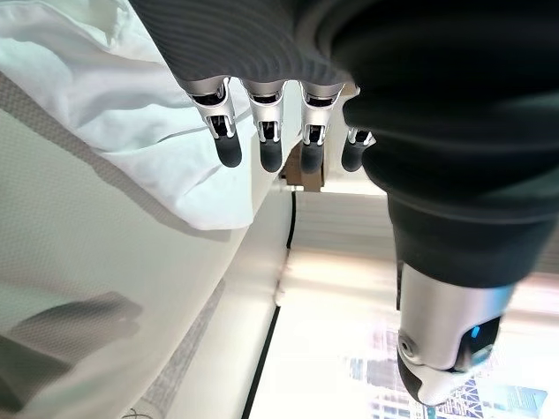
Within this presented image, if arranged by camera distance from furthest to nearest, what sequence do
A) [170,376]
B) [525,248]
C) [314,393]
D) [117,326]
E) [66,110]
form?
[314,393] > [170,376] > [117,326] > [66,110] > [525,248]

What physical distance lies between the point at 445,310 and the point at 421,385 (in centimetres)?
7.0

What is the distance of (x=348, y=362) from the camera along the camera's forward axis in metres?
2.029

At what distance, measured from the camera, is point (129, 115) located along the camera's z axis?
0.209 meters

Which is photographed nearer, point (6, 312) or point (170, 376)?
point (6, 312)

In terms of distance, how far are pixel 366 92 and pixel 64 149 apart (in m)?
0.226

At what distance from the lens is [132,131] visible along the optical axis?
0.216 m

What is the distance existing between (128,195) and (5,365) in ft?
0.737

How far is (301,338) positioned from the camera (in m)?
2.238

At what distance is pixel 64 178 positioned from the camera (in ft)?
0.699

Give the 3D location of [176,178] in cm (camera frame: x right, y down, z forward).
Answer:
(-9.3, -2.8, 25.6)

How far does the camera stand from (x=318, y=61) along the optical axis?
71mm

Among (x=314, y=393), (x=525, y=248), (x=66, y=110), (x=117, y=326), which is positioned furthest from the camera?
(x=314, y=393)

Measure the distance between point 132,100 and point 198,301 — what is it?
0.958 ft

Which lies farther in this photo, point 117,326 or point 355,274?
point 355,274

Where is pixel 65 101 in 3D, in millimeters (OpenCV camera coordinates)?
(-136, -69, 185)

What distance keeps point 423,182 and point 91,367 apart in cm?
37.7

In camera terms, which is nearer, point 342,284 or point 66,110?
point 66,110

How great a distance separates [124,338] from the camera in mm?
304

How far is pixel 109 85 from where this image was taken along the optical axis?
0.191 meters

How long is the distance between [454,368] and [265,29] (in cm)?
12.6

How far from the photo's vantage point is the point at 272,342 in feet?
7.386

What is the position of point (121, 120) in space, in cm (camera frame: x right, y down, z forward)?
(-11.4, -6.4, 20.8)
